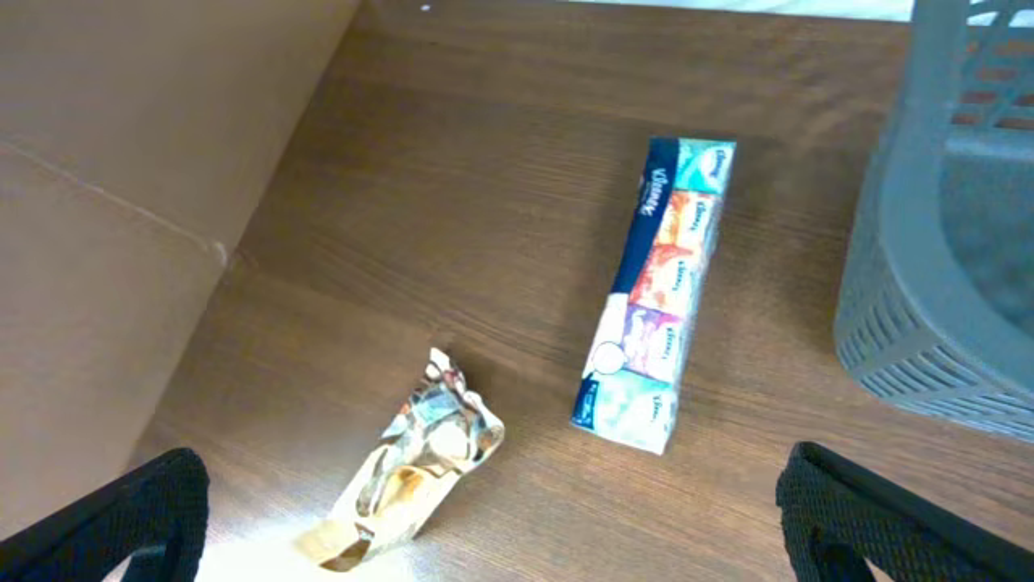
Does a tool sliding straight from the foil snack packet at <443, 435> to the long colourful tissue pack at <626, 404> move toward the image's left edge?
A) no
B) yes
=> A)
Suppose the basket at <934, 309> gets flicked horizontally so it leaves the picture as soon as possible. Does it go right or left?
A) right
B) left
=> A)
To find the basket at <934, 309> in a copy of this photo flipped top-to-bottom, should you look on the left or right?
A) right
B) left
=> A)
